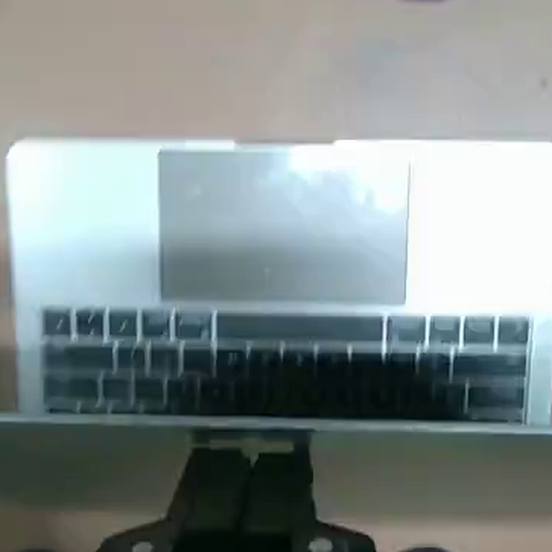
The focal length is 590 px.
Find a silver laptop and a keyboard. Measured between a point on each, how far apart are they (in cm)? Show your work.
Silver laptop: at (352, 280), depth ≈ 32.5 cm
Keyboard: at (111, 361), depth ≈ 33.7 cm
Offset across the image ≈ 14.4 cm
Depth offset = 33.7 - 32.5 = 1.2 cm
Total distance = sqrt(offset across the image^2 + depth offset^2) = sqrt(14.4^2 + 1.2^2) = 14.4 cm
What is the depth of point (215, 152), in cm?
31.8
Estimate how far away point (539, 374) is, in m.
0.327
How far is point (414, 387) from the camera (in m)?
0.331
